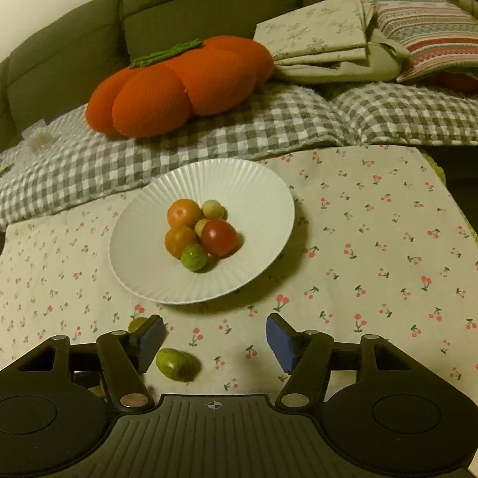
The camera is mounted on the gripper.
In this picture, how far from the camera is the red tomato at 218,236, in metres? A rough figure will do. 0.28 m
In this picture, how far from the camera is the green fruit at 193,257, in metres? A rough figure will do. 0.27 m
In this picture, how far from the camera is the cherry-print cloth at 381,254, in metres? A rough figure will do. 0.25 m
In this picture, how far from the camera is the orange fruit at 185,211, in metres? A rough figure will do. 0.31 m
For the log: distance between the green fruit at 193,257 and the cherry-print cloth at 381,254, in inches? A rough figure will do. 8 in
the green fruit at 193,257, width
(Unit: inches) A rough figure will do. 1 in
